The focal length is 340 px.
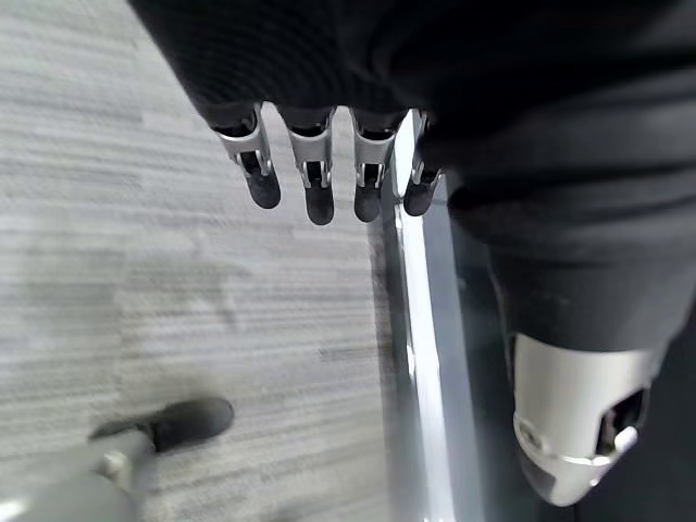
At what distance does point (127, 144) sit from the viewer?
0.51 meters

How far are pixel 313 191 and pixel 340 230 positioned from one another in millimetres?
433

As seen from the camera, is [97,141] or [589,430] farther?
[97,141]

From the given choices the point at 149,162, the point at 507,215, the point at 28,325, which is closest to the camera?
the point at 507,215

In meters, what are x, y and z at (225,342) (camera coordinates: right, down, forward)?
(-0.201, 0.096, 0.528)

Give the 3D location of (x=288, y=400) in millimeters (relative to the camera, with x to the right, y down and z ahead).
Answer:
(-108, 195, 550)

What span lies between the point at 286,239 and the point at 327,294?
11.6 cm

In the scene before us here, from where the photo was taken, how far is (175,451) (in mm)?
493

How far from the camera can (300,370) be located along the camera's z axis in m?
0.56

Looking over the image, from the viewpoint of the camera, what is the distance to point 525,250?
61mm

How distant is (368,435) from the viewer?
0.59 meters

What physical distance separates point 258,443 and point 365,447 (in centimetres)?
18.1

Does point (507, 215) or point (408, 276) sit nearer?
point (507, 215)

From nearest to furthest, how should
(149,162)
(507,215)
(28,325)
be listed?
(507,215) → (28,325) → (149,162)

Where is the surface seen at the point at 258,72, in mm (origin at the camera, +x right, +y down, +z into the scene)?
(-19, -42, 68)

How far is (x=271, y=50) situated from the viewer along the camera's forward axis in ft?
0.21

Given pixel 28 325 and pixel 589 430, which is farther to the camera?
pixel 28 325

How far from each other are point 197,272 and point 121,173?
178mm

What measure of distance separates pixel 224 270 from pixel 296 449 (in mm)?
309

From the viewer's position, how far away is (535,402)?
79mm

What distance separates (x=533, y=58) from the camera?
4.7 centimetres

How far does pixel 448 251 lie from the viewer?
1.681 feet

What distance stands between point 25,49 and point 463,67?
0.71 m
